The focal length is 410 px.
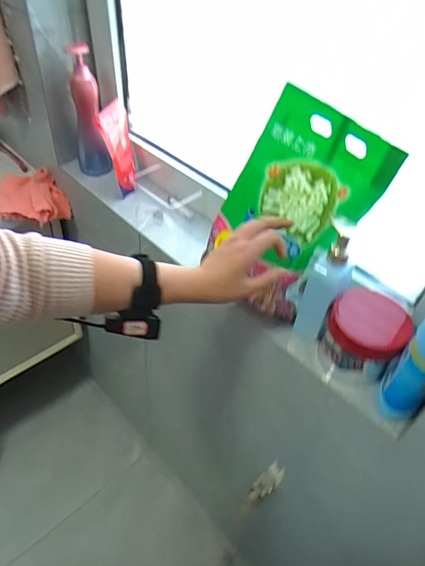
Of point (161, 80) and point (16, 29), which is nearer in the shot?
point (16, 29)

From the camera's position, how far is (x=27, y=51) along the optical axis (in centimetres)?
73.0

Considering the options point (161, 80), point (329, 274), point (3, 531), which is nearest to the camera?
point (329, 274)

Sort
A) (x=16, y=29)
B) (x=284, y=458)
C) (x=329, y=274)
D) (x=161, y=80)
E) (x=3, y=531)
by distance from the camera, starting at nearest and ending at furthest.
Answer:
(x=329, y=274) → (x=16, y=29) → (x=161, y=80) → (x=284, y=458) → (x=3, y=531)

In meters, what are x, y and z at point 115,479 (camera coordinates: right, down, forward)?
(-0.296, 0.599, 1.263)

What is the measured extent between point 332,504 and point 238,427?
0.276 meters

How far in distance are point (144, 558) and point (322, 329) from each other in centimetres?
98.3

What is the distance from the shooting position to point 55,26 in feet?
2.338

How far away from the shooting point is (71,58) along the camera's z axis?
0.739 meters

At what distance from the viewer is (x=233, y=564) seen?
1.133m

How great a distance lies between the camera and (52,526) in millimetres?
1197

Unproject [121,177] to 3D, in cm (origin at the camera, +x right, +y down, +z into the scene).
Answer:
(-17.3, -19.9, 78.5)

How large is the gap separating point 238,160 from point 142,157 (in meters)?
0.233

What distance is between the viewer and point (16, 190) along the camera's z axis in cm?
88.4

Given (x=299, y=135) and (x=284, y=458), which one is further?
(x=284, y=458)

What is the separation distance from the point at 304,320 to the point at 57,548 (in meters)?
1.060

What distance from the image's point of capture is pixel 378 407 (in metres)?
0.546

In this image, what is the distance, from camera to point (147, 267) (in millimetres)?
503

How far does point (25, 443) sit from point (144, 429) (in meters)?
0.383

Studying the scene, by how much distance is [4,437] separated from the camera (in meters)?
1.309

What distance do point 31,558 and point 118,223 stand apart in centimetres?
99.2

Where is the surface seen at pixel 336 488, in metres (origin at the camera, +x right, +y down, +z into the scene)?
(0.288, 0.475, 0.959)

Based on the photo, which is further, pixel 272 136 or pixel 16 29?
pixel 16 29
